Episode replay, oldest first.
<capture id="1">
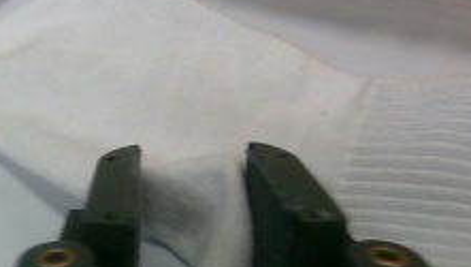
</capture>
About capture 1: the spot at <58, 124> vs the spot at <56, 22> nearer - The spot at <58, 124>
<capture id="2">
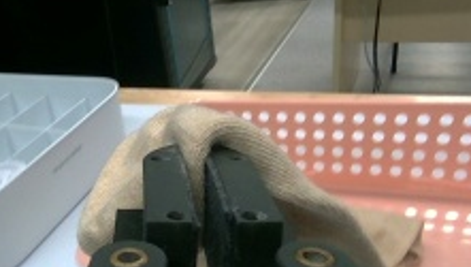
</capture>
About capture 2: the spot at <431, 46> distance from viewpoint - 242 cm
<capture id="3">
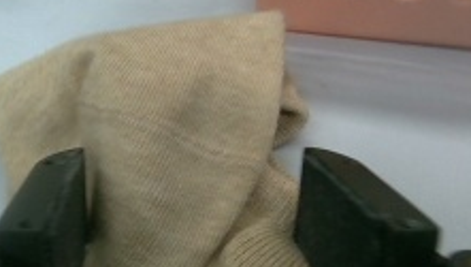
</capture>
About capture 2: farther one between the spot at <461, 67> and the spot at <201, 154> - The spot at <461, 67>
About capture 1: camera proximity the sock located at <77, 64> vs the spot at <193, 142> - The spot at <193, 142>
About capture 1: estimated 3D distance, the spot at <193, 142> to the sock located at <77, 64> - 5 cm
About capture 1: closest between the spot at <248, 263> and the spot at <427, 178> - The spot at <248, 263>
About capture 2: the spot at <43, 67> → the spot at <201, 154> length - 176 cm
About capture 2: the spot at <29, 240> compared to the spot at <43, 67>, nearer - The spot at <29, 240>
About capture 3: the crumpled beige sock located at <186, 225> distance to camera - 10 cm
